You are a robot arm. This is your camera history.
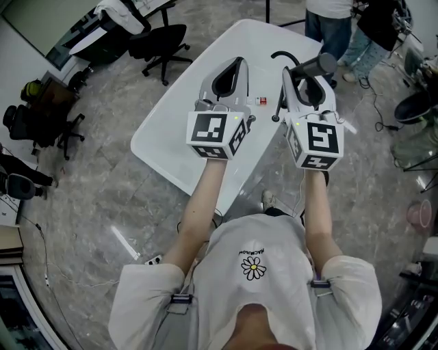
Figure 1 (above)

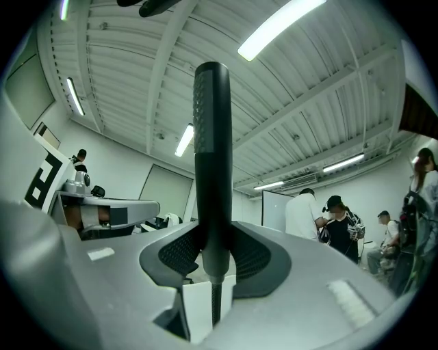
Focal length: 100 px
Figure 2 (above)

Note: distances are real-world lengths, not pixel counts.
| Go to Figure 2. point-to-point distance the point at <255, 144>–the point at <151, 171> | 10.3 feet |
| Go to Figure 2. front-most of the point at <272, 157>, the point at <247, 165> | the point at <272, 157> |
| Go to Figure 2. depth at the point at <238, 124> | 5.9 feet |
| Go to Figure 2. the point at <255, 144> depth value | 7.1 feet |
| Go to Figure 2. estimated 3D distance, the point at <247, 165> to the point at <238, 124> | 4.7 feet |
